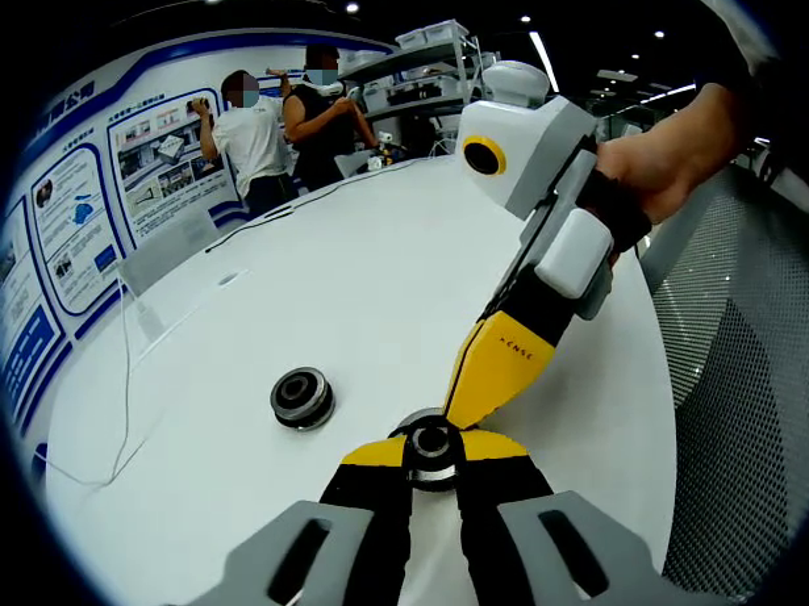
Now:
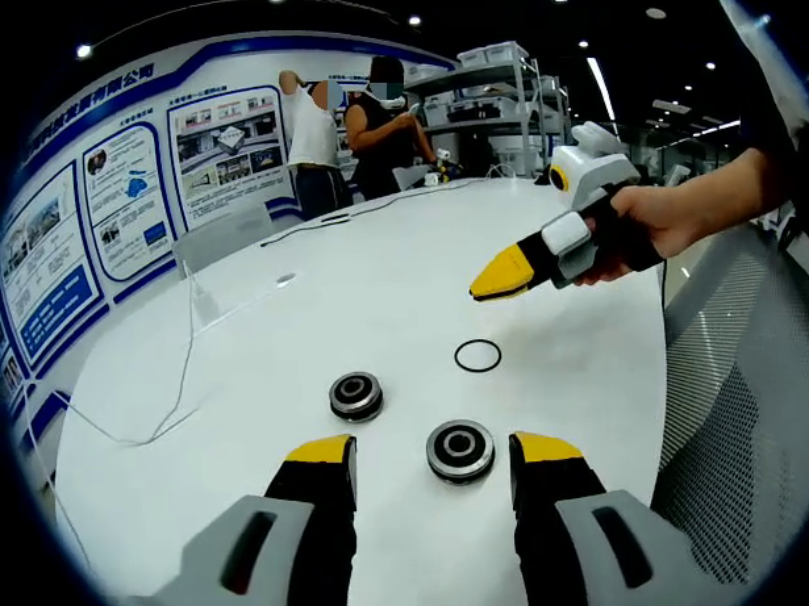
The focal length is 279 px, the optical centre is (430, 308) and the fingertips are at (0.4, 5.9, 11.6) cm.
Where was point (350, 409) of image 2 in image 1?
[295, 415]
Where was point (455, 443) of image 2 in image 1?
[426, 441]
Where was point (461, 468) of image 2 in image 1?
[438, 471]
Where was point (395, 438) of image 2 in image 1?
[350, 443]
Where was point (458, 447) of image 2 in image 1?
[430, 446]
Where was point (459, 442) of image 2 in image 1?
[430, 439]
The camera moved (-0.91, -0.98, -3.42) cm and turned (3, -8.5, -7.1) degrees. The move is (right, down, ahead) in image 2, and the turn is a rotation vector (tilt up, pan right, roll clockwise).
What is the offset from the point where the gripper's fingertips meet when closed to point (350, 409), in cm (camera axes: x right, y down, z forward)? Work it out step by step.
In image 1: (295, 415)
Lens distortion: too large to triangulate
Estimated depth ≈ 18.9 cm
Right of the camera ≈ -5.8 cm
Down from the camera ≈ 7.4 cm
From the fingertips = (right, down, depth) - fingertips = (-5.8, 7.4, 18.9) - (0.4, 5.9, 11.6) = (-6.2, 1.5, 7.3) cm
Between the fingers? no
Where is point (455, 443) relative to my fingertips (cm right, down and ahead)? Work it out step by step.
In image 1: (426, 441)
Lens distortion: too large to triangulate
Estimated depth ≈ 15.4 cm
Right of the camera ≈ 1.5 cm
Down from the camera ≈ 8.1 cm
From the fingertips = (right, down, depth) - fingertips = (1.5, 8.1, 15.4) - (0.4, 5.9, 11.6) = (1.1, 2.2, 3.8) cm
Between the fingers? no
